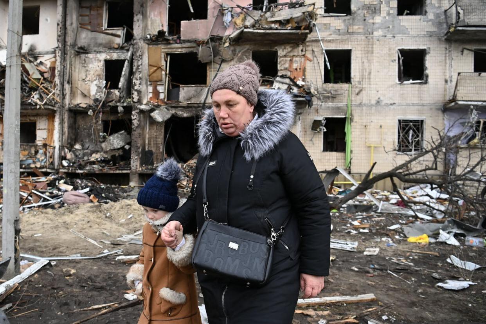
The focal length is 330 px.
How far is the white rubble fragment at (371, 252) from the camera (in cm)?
664.5
